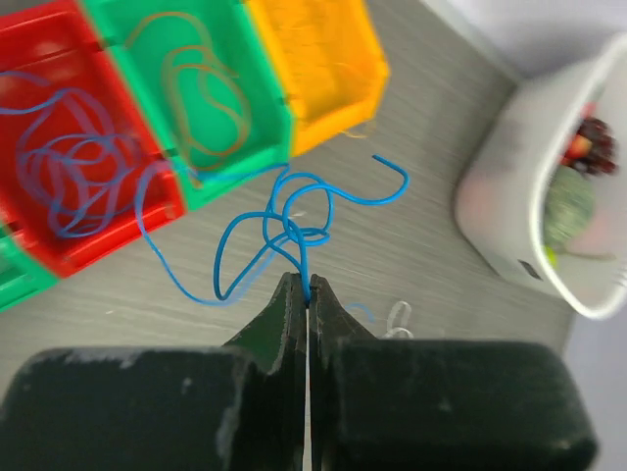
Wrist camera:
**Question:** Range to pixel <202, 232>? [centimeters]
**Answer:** Somewhere near 40.7 centimeters.

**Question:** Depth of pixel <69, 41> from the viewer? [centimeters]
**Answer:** About 30.9 centimeters from the camera.

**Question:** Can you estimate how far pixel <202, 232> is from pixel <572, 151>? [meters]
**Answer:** The distance is about 0.557 meters.

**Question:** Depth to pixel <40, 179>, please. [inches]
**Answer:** Its depth is about 13.0 inches.

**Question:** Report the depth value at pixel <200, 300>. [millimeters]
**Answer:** The depth is 413 millimeters.

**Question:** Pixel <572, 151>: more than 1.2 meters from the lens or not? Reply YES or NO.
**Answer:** NO.

